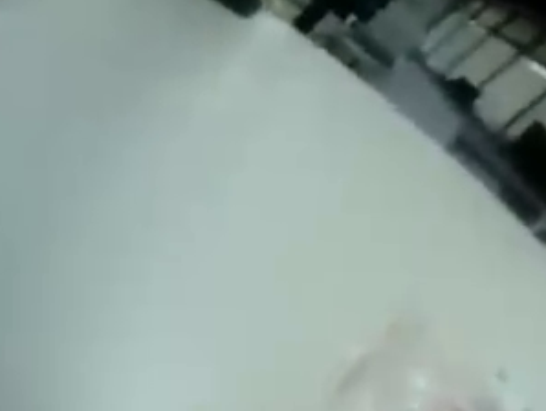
Q1. Which one's further back, pixel x=187, y=55 or pixel x=352, y=353?
A1. pixel x=187, y=55

Q2. whats closer to the camera pixel x=376, y=250 or pixel x=246, y=388
A2. pixel x=246, y=388

Q3. Can you tell how far pixel x=532, y=50 is from the camera?
A3. 356.4 centimetres

Q4. How much more distant from the viewpoint is pixel x=469, y=11 than pixel x=262, y=270?
A4. 421.6 centimetres

